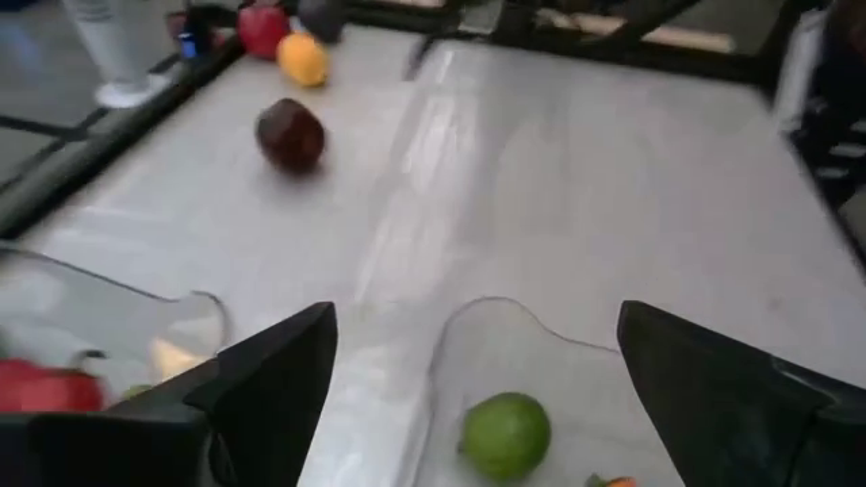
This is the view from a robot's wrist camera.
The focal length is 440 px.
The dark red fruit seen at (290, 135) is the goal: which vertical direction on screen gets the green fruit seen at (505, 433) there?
Up
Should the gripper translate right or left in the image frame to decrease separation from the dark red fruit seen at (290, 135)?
Left
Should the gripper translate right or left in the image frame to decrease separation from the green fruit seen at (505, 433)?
Right
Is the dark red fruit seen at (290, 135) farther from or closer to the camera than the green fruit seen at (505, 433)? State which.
Farther
